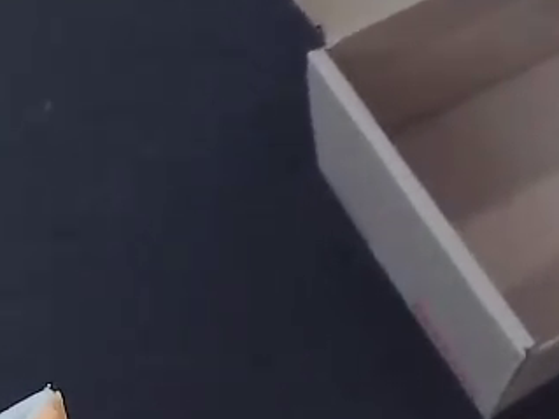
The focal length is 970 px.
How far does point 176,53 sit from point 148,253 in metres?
0.098

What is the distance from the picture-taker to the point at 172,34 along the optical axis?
1.445 feet

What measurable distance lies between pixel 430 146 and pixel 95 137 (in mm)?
147

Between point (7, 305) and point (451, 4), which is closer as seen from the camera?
point (451, 4)

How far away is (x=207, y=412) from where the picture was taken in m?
0.364

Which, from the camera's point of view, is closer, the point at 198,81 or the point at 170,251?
the point at 170,251

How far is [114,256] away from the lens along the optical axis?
394mm

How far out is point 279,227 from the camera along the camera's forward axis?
1.294 ft

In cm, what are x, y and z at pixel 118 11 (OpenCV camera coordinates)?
(-8.0, -9.5, 44.9)

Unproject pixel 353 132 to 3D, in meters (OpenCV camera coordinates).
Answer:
(0.024, -0.026, 0.322)

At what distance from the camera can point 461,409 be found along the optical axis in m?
0.357

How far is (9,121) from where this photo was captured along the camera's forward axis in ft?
1.402

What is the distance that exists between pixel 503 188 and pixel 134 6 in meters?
0.196

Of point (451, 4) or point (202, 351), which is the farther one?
point (202, 351)

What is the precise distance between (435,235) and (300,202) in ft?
0.368

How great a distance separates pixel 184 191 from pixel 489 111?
135 millimetres

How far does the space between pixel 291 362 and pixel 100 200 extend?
0.109 metres

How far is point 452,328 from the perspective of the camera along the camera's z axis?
1.082ft

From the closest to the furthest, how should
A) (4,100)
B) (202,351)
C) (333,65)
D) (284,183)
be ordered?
(333,65), (202,351), (284,183), (4,100)

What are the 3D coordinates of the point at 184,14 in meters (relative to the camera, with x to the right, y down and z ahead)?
(-0.047, -0.092, 0.445)

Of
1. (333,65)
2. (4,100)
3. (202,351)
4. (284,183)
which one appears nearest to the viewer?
(333,65)

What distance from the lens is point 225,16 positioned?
0.442 metres

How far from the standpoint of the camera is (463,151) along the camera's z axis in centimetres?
40.1
